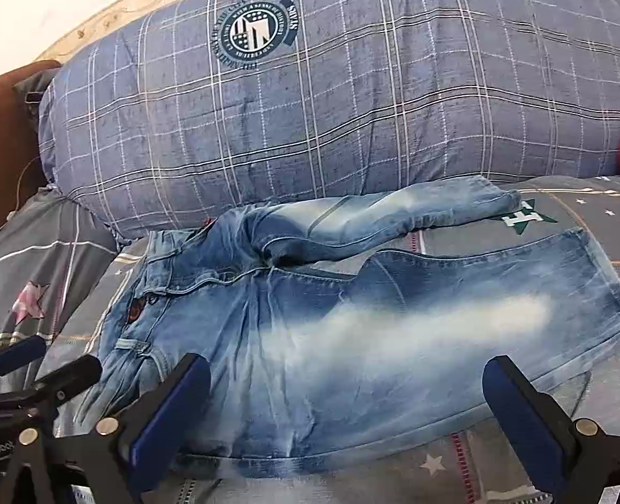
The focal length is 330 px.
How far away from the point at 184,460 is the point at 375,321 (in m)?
0.206

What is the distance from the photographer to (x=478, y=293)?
28.6 cm

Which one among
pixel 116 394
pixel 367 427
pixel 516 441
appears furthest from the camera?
pixel 116 394

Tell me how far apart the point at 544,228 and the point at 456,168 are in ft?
0.703

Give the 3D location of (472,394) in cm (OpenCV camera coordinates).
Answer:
(12.3, 11.0, 21.3)

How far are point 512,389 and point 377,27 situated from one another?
22.40 inches

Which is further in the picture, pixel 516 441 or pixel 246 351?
pixel 246 351

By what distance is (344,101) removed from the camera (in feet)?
1.632

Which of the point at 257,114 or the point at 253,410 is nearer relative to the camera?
the point at 253,410

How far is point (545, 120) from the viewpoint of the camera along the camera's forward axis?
0.457 m

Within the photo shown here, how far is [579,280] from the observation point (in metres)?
0.253

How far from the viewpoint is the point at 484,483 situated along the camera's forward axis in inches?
6.22

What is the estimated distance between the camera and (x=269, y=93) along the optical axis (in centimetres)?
50.6

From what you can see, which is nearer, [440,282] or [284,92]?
[440,282]

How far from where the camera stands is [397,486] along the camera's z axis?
180 mm

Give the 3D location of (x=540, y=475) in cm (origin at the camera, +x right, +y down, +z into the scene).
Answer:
(5.8, 5.9, 5.4)

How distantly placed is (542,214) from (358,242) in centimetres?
26.3

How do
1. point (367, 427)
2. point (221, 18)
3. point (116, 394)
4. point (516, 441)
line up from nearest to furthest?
point (516, 441), point (367, 427), point (116, 394), point (221, 18)

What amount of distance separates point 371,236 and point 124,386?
330 millimetres

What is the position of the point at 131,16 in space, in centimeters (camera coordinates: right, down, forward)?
(-51.7, -65.0, 64.1)

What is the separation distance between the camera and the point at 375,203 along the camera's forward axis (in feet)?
1.643

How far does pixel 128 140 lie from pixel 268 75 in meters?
0.300

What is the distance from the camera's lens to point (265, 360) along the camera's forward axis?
0.283 meters
